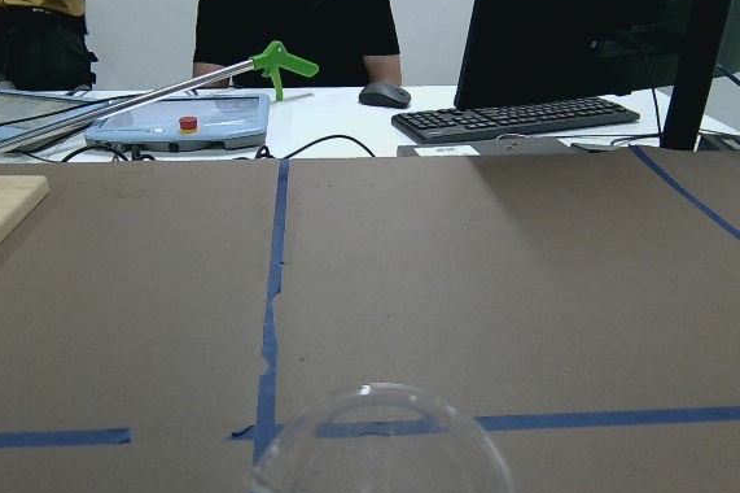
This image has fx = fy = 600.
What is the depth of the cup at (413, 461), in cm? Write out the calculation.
Actual span ≈ 12.2 cm
Edges: (259, 461), (503, 461)
Apparent span = 503 - 259 = 244 px
Depth = focal length · actual span / apparent span = 600 · 12.2 / 244 = 30.0 cm
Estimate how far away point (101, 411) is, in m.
0.338
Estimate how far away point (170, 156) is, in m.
0.960
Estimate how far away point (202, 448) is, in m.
0.314
